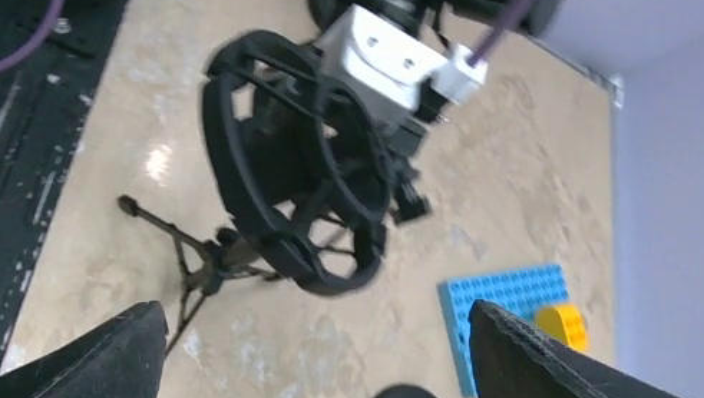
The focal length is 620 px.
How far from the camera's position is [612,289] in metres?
0.868

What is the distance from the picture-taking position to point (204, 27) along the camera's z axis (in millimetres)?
635

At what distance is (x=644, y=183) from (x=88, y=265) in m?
0.774

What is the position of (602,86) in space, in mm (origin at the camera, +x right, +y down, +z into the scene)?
(396, -177, 1017)

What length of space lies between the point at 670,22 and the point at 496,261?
47.7cm

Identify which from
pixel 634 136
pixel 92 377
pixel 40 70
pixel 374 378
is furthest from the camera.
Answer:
pixel 634 136

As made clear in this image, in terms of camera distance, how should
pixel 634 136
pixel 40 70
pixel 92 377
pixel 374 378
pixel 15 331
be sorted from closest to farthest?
pixel 92 377 < pixel 15 331 < pixel 40 70 < pixel 374 378 < pixel 634 136

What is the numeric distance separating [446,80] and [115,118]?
0.367 m

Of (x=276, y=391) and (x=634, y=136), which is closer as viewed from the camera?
(x=276, y=391)

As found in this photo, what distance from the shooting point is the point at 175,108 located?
0.589 m

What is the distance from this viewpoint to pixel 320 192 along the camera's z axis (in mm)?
194

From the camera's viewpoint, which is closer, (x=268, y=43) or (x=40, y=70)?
(x=268, y=43)

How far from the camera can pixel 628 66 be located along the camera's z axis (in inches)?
40.89

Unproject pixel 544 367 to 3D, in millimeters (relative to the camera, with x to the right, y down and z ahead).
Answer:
(32, 28, 104)

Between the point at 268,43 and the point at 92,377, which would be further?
the point at 268,43

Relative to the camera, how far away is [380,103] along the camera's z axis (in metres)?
0.289

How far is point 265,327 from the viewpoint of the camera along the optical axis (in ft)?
1.875

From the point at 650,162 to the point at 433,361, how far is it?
0.498 meters

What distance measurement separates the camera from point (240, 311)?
22.13 inches

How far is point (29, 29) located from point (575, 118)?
0.734 meters

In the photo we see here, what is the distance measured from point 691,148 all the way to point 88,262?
0.800 m

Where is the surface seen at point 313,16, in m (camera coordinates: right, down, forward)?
(-0.045, -0.206, 0.718)

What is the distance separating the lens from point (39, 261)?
0.482 metres
